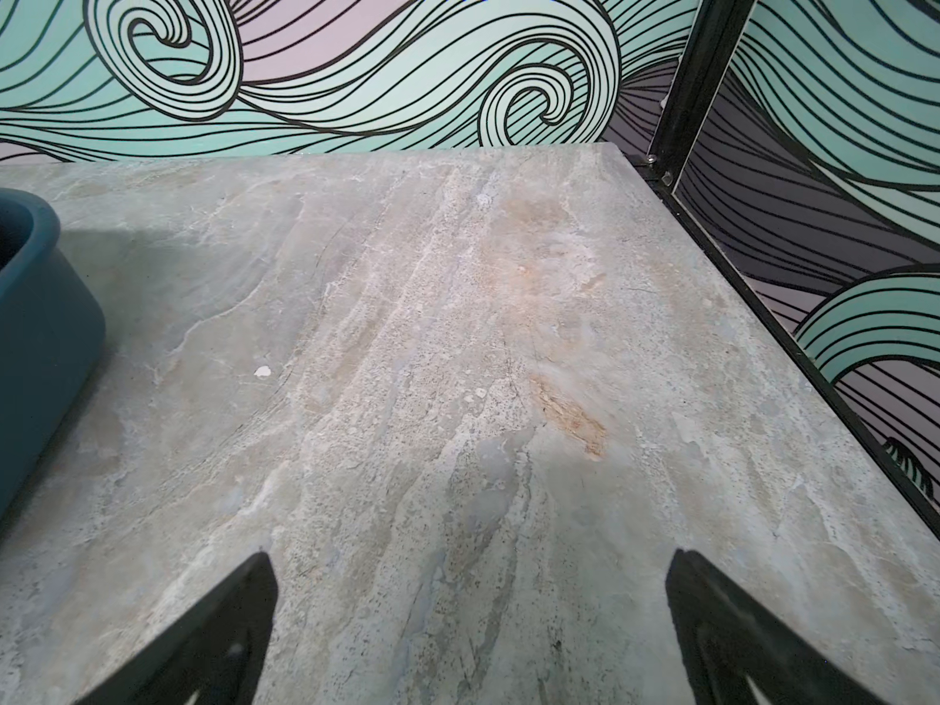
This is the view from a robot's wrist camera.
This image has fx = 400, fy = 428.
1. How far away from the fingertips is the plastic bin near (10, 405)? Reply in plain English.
roughly 19.7 centimeters
